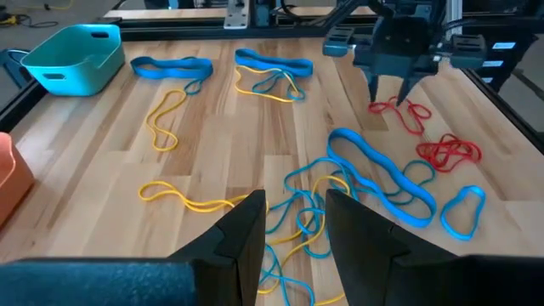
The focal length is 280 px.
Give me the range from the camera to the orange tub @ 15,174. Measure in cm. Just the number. 29.2
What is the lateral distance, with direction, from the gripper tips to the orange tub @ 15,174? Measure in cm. 28.8 left
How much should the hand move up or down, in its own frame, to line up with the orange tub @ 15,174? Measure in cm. 6.4 down
